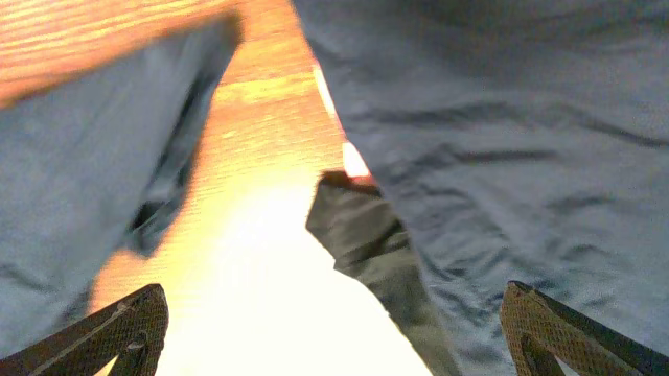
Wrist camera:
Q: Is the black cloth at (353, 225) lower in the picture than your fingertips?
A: No
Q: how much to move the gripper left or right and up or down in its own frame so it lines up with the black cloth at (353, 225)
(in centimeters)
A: Right 1.5 cm, down 5.8 cm
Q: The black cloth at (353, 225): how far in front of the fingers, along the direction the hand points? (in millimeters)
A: 143 mm
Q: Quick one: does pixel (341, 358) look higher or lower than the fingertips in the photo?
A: Lower
